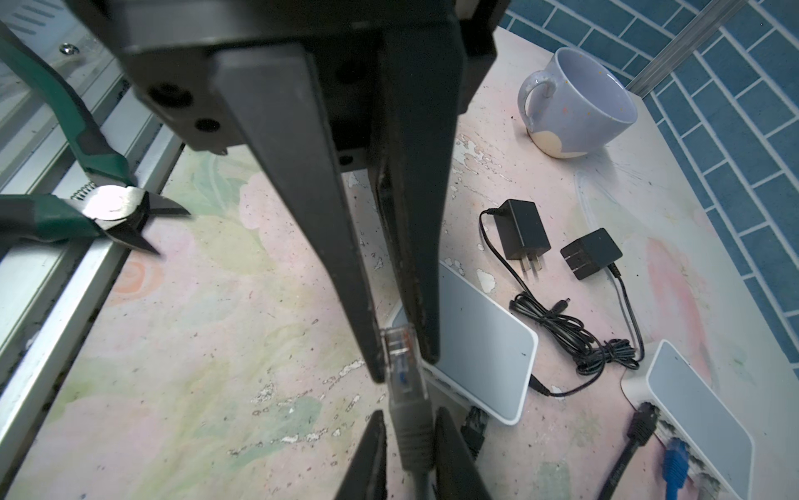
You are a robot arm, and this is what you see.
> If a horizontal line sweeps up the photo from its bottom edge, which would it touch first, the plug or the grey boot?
The grey boot
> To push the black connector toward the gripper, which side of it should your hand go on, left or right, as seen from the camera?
Right
